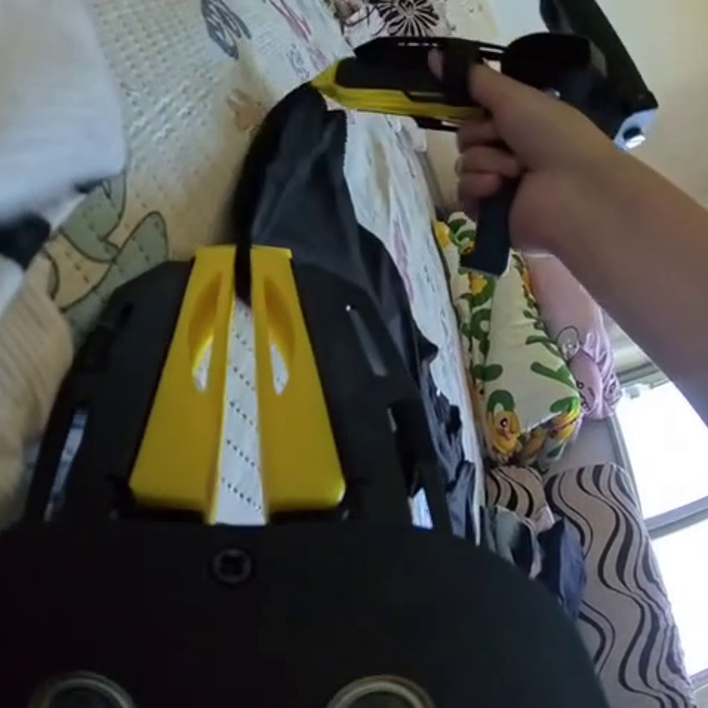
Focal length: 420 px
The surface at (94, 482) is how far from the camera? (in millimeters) ~60 mm
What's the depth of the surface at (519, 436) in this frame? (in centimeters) ~170.6 cm
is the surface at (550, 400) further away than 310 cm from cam No
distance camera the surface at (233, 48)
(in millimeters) ~261 mm
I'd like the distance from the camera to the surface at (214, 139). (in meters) ~0.211 m
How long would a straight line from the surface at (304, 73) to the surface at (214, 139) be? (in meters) ~0.306 m
